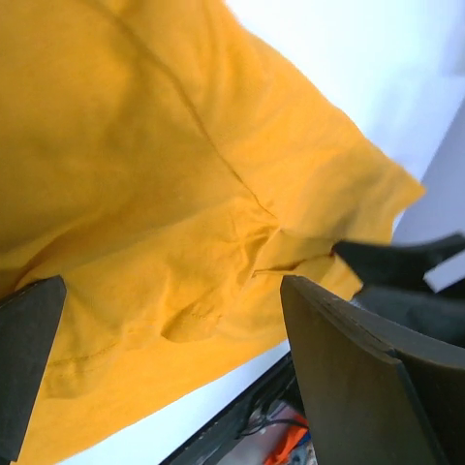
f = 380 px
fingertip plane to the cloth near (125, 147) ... 3cm.
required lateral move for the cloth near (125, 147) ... Left.
